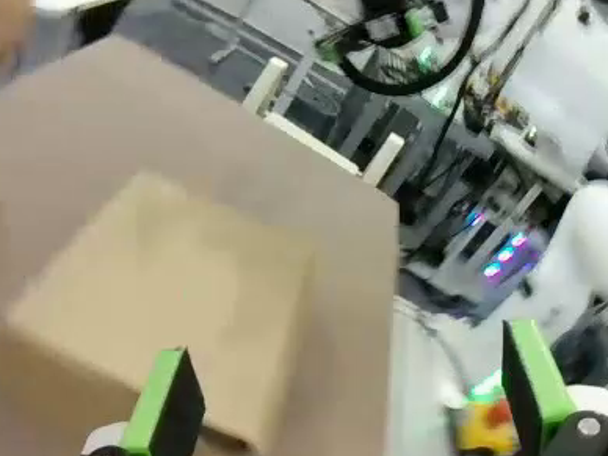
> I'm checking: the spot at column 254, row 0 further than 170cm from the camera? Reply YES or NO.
YES
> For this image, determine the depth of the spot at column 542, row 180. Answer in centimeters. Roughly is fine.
around 253cm
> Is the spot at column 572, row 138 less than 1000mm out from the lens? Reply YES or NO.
NO
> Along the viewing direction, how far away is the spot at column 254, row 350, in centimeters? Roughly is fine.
around 43cm
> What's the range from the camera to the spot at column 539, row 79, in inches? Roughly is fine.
around 97in
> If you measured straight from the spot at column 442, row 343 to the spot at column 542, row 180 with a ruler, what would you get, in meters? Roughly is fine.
around 1.83m
